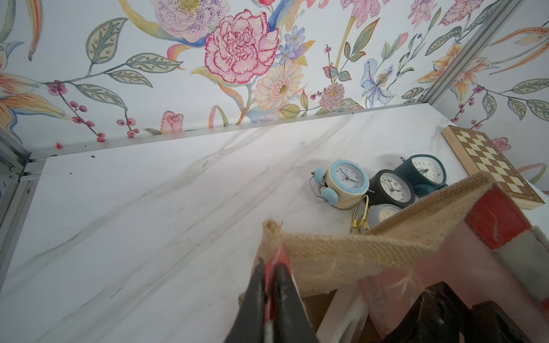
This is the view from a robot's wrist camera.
Query: How far is point (372,327) from me, looking through this camera?
A. 50.4 cm B. 25.5 cm
Result: B
Query: What's the depth to point (219,151)?
A. 25.4 cm B. 42.0 cm
Result: B
Query: Which is farther out, point (193,245) or point (497,76)?
A. point (193,245) B. point (497,76)
Result: B
Query: How far does point (464,79) lie from the point of view of this shot?
A. 94.5 cm B. 134.9 cm C. 192.4 cm D. 66.3 cm
Result: D
Query: Camera distance of point (243,17)?
A. 21.7 cm B. 34.8 cm
Result: B
Query: What's the depth to point (101,129)?
A. 61.6 cm B. 38.6 cm C. 24.2 cm
Result: B
